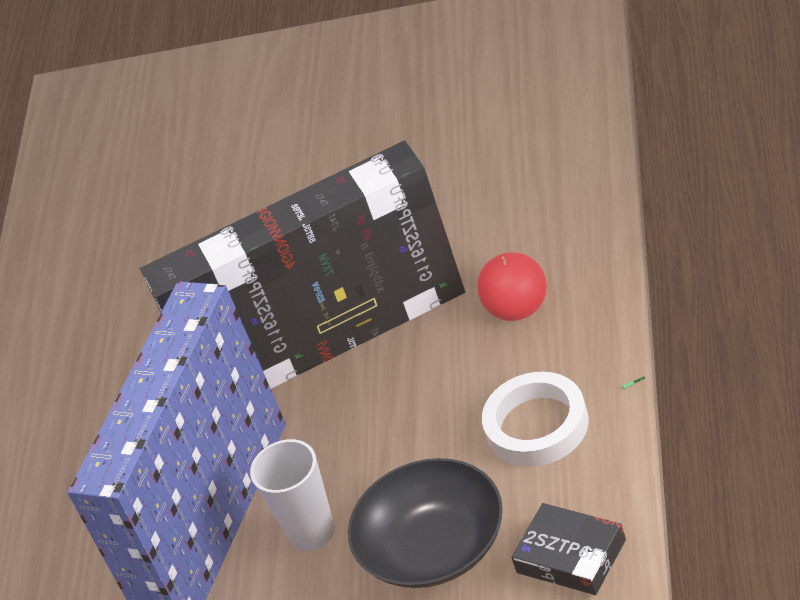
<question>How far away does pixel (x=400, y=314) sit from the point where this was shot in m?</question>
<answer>2.47</answer>
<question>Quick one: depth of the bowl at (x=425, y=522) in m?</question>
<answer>2.28</answer>
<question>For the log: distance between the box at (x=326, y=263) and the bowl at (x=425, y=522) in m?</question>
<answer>0.30</answer>
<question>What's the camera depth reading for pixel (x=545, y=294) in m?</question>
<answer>2.43</answer>
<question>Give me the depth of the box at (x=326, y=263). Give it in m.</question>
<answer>2.39</answer>
